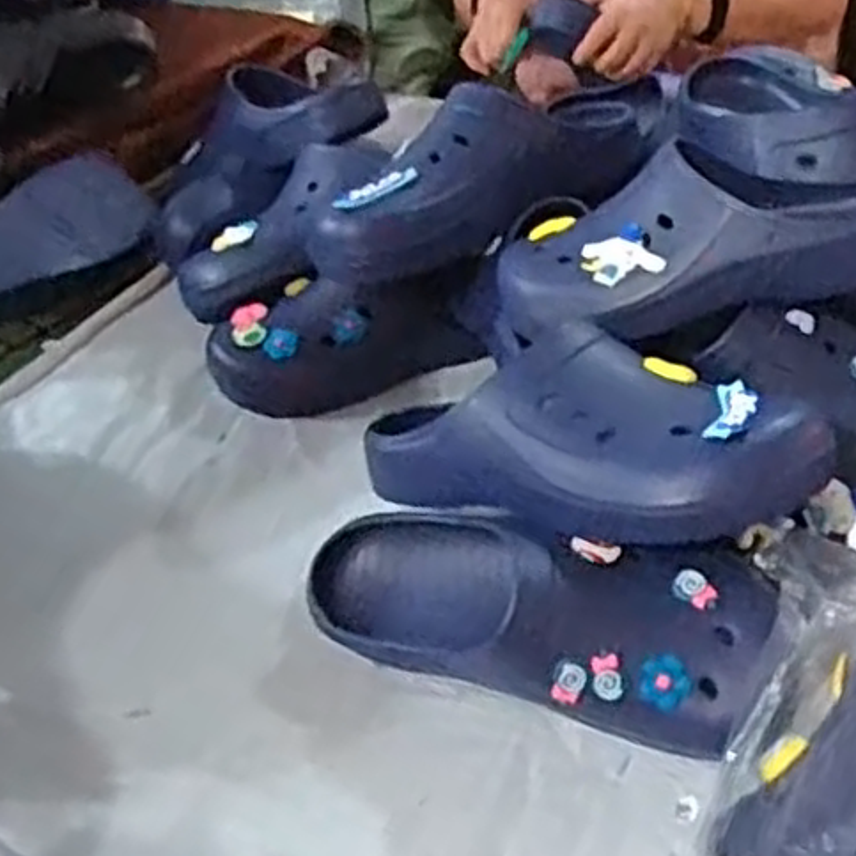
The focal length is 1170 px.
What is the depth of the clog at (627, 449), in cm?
66.4
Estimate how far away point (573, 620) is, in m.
0.585
